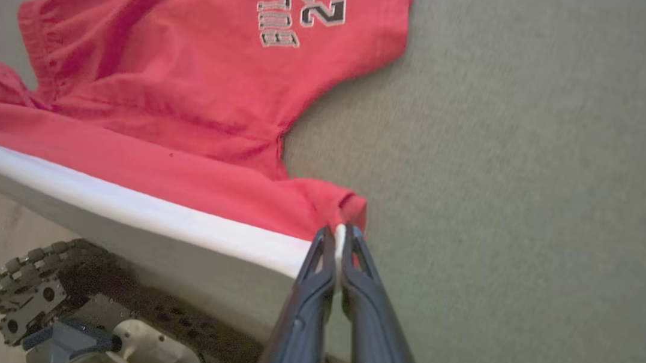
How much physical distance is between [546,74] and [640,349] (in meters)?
0.180

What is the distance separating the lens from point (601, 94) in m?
0.181

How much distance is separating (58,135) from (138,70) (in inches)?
3.03

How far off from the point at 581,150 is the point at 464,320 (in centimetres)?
13.2

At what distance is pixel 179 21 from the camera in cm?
23.7

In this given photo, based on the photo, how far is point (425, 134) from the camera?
0.199 meters

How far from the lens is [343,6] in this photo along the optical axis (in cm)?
20.5

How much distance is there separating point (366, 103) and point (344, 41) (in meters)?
0.045

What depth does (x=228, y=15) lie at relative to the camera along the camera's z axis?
0.226 meters

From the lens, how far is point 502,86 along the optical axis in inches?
7.56

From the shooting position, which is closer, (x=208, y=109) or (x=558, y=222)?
(x=558, y=222)

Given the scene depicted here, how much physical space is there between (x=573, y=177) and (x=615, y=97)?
59 mm

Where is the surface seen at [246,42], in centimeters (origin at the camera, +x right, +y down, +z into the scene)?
(-5.6, -10.4, 22.3)

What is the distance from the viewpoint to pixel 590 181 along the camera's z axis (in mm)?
177

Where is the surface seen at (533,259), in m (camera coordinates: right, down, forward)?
(0.132, 0.049, 0.180)

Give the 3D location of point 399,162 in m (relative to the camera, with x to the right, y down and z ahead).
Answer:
(0.053, -0.013, 0.202)

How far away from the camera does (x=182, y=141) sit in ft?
0.734

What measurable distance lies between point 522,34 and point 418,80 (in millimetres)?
75

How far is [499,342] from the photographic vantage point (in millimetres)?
182

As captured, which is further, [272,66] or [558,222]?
[272,66]
